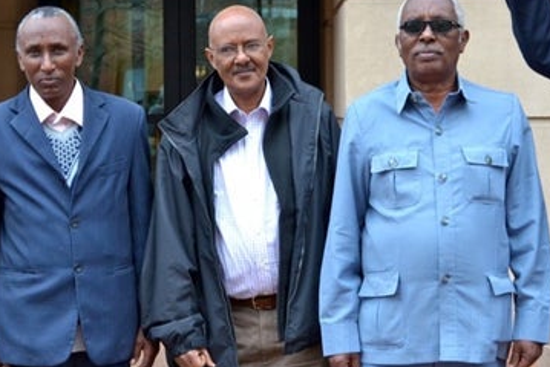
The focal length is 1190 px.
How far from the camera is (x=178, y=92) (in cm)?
1087

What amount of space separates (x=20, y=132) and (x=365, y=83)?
4847mm

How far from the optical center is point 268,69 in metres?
4.32

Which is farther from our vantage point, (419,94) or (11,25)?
(11,25)

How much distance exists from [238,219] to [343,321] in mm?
518

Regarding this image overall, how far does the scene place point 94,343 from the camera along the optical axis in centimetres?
417

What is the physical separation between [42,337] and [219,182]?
2.69ft

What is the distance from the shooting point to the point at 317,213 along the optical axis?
4110mm

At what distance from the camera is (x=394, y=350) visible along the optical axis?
12.8ft

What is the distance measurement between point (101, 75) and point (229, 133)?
7.05 meters

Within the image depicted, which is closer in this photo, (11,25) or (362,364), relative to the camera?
(362,364)

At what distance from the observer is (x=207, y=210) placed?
4.08m

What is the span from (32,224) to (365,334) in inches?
48.1

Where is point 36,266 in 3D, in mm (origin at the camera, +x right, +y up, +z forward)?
(-838, -293, 4176)

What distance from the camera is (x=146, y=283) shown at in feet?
13.5

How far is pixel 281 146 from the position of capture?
414cm

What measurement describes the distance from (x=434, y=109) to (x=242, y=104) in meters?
0.67

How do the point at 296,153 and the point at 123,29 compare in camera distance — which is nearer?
the point at 296,153

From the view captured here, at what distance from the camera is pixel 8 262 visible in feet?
13.8

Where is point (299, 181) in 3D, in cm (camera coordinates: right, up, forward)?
(8, 1, 411)

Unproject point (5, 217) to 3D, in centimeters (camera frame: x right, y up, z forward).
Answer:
(-96, -12, 425)
